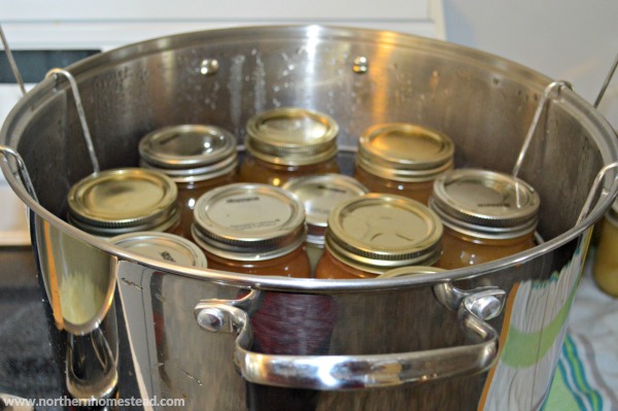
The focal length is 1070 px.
I want to know how far the glass mason jar at x=378, y=237 is from the camera.
(A) 0.664 meters
(B) 2.335 meters
(C) 1.245 meters
(D) 4.381 meters
-> A
Find which of the spot at x=290, y=104 and the spot at x=205, y=315 lies farther from the camera.
(A) the spot at x=205, y=315
(B) the spot at x=290, y=104
-> B
Is the spot at x=264, y=175 less than 2 meters out from the lens?
(A) Yes
(B) No
-> A
Estimate the distance between the camera and the spot at x=33, y=337.
(A) 0.792 meters
(B) 0.565 meters
-> A
How far would I have to move to get from the glass mason jar at x=378, y=237 to the spot at x=264, y=175 in a straight line?
(A) 0.140 meters
(B) 0.422 meters
(C) 0.243 meters
-> A
